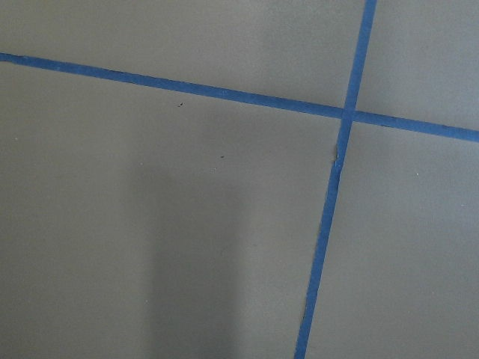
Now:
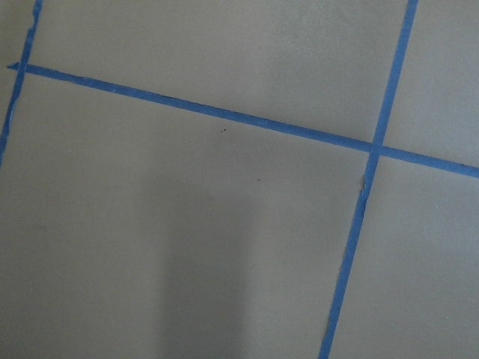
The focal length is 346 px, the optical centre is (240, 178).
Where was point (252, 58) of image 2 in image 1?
[206, 22]
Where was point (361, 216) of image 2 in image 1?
[336, 189]
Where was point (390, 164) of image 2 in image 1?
[364, 131]
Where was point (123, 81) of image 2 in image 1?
[67, 58]
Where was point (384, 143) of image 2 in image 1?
[356, 108]
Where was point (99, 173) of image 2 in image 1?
[50, 161]
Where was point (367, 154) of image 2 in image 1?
[339, 121]
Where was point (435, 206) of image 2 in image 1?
[416, 173]
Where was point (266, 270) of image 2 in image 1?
[236, 253]
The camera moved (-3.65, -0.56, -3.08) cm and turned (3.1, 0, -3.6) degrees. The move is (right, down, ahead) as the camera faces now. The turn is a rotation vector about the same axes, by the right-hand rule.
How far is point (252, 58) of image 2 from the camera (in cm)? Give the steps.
Same point in image 1: (206, 22)
Lens distortion: small
Corrected for the turn = (206, 22) rotated by (-3.1, 0, 3.6) degrees = (216, 42)
Disparity in x = 216 - 252 = -36 px
Pixels from centre = 216 - 240 = -24 px
Depth = (focal length * move right - pixels from centre * move ahead) / disparity = (346 * (-3.65) - (-24) * (-3.08)) / (-36) = (-1262.9 - 73.92) / (-36) = -1336.82 / (-36) = 37.1 cm
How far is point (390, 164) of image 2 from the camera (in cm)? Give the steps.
Same point in image 1: (364, 131)
Lens distortion: small
Corrected for the turn = (364, 131) rotated by (-3.1, 0, 3.6) degrees = (365, 158)
Disparity in x = 365 - 390 = -25 px
Pixels from centre = 365 - 240 = 125 px
Depth = (focal length * move right - pixels from centre * move ahead) / disparity = (346 * (-3.65) - 125 * (-3.08)) / (-25) = (-1262.9 - (-385)) / (-25) = -877.9 / (-25) = 35.1 cm
